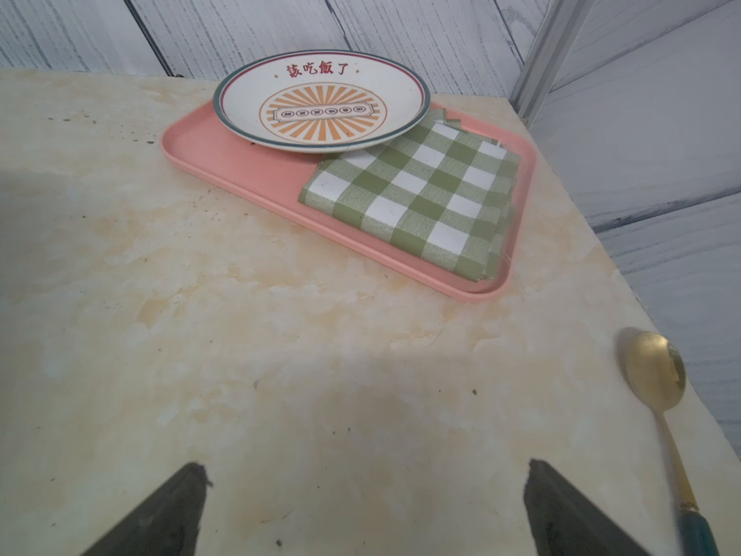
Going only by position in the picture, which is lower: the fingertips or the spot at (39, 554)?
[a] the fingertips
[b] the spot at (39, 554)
b

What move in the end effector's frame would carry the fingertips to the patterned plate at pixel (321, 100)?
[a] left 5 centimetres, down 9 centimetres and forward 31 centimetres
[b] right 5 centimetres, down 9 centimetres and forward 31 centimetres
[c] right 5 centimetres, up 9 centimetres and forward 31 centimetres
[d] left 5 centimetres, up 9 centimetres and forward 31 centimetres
d

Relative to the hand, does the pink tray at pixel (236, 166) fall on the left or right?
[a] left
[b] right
a

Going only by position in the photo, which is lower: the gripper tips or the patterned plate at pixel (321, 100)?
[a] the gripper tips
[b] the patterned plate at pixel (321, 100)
a

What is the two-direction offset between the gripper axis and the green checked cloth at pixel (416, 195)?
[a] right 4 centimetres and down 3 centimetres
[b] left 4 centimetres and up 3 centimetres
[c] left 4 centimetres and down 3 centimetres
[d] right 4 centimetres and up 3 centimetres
d

